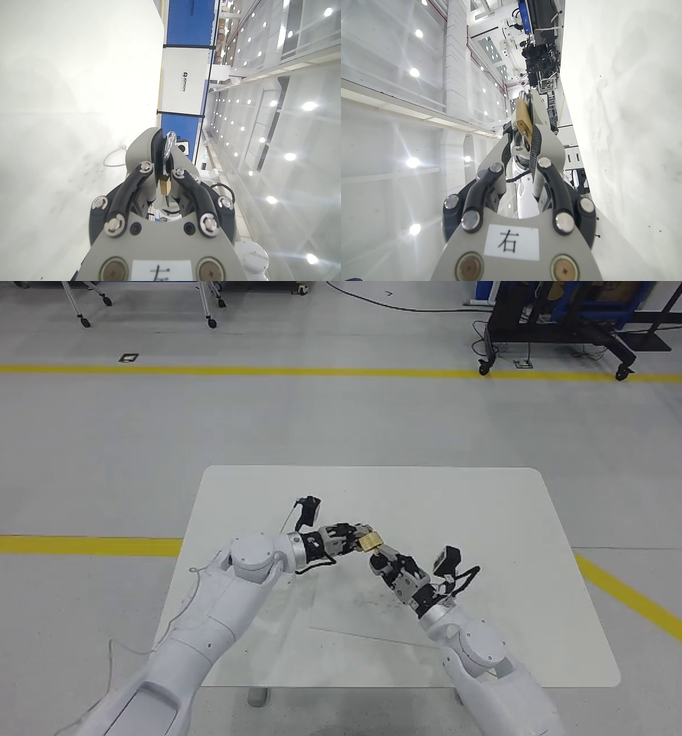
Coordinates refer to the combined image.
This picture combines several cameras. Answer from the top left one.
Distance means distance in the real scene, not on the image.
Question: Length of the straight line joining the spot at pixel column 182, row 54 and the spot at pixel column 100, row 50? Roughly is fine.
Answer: roughly 2.9 m

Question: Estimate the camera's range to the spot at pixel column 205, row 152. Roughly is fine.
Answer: roughly 9.3 m

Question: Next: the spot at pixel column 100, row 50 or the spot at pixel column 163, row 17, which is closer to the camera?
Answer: the spot at pixel column 100, row 50

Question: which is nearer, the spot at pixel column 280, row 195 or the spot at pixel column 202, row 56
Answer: the spot at pixel column 202, row 56

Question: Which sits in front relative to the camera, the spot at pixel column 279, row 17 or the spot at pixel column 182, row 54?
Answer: the spot at pixel column 182, row 54

